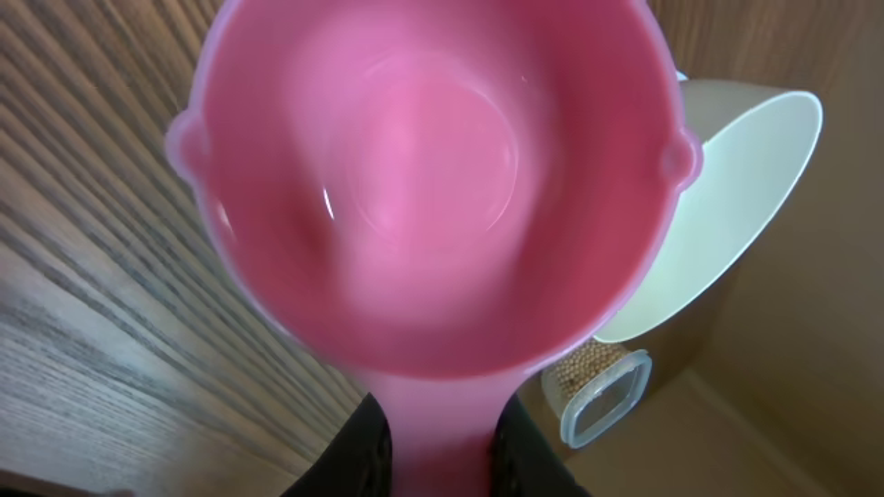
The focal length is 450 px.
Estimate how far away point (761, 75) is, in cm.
38.5
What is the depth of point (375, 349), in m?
0.080
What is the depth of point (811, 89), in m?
0.450
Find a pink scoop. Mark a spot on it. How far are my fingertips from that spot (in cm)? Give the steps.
Where the fingertips would meet: pixel (438, 408), depth ≈ 9.5 cm
Pink scoop: pixel (430, 180), depth ≈ 9.6 cm
Forward = object depth − fingertip depth = 9.6 − 9.5 = 0.1 cm
Right of the fingertips ≈ -0.2 cm
Down from the fingertips ≈ -4.9 cm
Straight-line distance = √(forward² + right² + down²) = √(0.1² + (-0.2)² + (-4.9)²) = 4.9 cm
